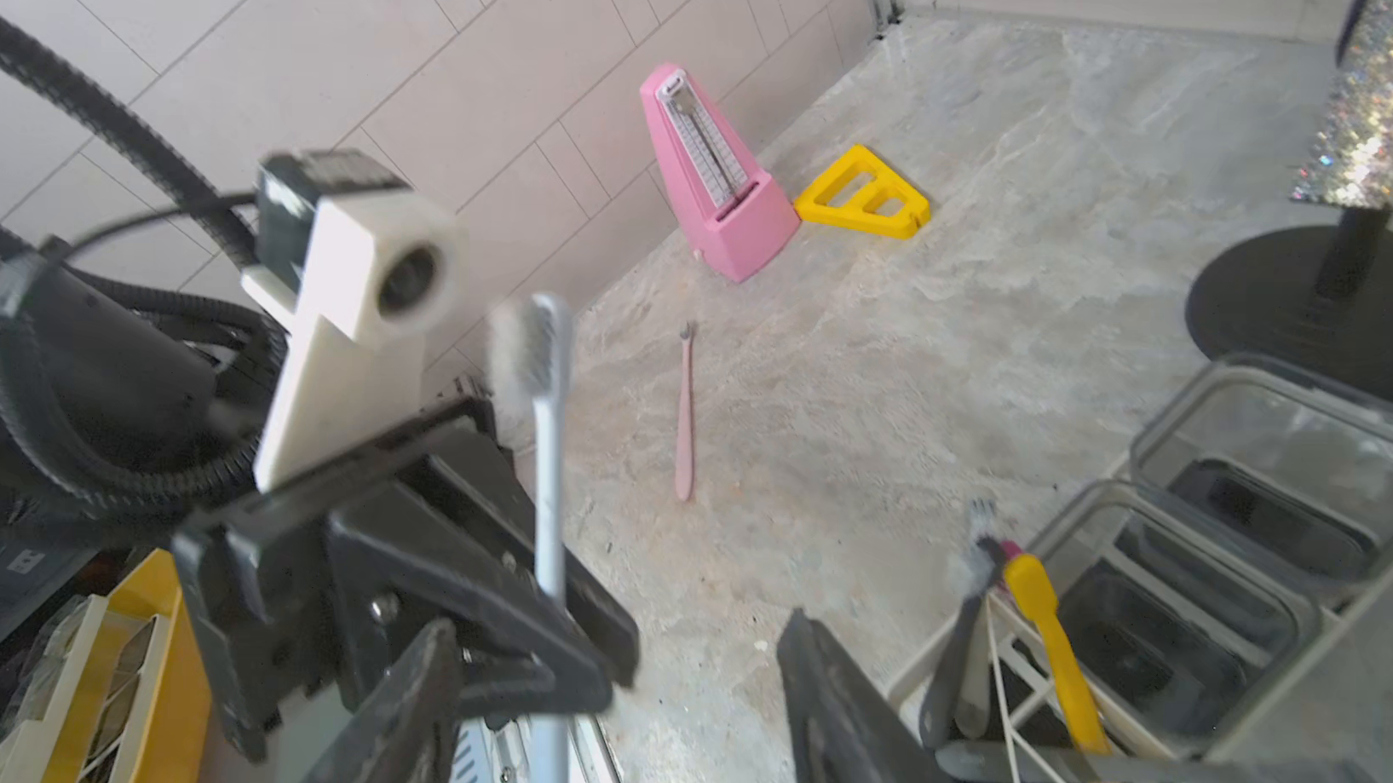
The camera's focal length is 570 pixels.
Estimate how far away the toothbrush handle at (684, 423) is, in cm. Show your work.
Physical size ≈ 16.0 cm
Opposite edges: (684, 340), (684, 500)
Apparent size = 500 - 340 = 160 px
Depth = focal length × physical size / apparent size = 570 × 16.0 / 160 = 57.0 cm
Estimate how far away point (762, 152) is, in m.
0.721
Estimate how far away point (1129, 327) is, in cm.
39.5
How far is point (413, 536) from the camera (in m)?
0.157
